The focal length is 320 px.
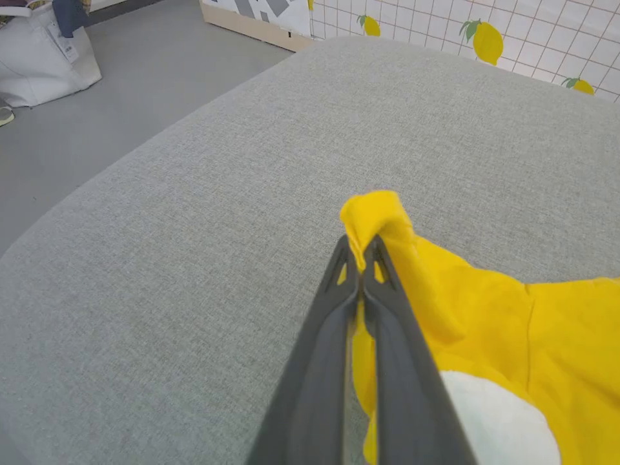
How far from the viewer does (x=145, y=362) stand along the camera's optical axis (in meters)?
0.18

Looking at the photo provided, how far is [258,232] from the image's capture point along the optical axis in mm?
214

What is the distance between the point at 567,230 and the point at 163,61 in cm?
132.7

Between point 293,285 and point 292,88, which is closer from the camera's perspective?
point 293,285

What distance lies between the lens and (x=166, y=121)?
36.50 inches

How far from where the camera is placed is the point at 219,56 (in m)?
1.15

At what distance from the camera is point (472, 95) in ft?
0.95

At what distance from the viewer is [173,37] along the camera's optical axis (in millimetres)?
1261

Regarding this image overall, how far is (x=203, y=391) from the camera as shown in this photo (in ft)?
0.55

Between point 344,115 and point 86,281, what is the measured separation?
232mm

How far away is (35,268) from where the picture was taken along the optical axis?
0.23 metres

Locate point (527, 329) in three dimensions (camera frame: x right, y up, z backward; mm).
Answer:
(113, -51, -153)

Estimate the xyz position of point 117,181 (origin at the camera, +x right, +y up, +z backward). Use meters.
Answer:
(-0.154, 0.042, -0.269)

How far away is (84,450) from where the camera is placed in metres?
0.16

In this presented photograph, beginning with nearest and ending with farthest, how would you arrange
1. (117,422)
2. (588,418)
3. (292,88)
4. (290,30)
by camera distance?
1. (588,418)
2. (117,422)
3. (292,88)
4. (290,30)

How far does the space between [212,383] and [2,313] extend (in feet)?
0.52

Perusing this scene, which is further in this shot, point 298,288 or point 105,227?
point 105,227

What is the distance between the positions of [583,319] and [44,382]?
290 millimetres

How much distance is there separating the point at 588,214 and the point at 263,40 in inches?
50.56

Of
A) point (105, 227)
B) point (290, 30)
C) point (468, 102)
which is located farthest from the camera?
point (290, 30)

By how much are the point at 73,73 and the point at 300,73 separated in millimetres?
1005

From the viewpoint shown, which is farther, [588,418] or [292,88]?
[292,88]

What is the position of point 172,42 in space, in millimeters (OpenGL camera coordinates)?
(-527, 733, -1241)
